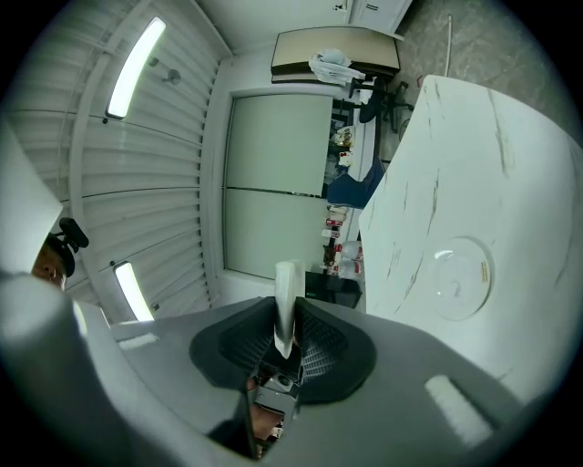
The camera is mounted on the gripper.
Point (x=297, y=205) appears at a camera distance of 2.56 metres.
Point (x=260, y=211) appears at a camera distance of 2.69 metres.
Point (x=367, y=128) appears at a camera distance of 1.83 metres.
Point (x=312, y=274) appears at a camera distance of 2.43 metres.
Point (x=200, y=188) appears at a camera distance of 2.38 metres.
